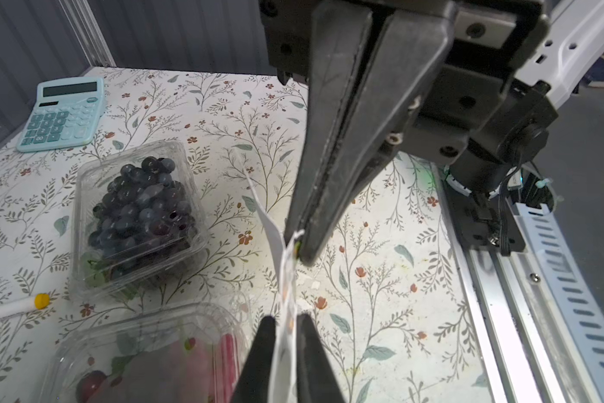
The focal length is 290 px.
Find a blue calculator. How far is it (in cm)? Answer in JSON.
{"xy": [63, 120], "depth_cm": 50.7}
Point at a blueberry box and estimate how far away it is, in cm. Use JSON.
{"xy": [141, 228], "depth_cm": 30.3}
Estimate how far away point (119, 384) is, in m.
0.22
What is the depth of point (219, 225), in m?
0.38
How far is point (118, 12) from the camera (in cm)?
65.6
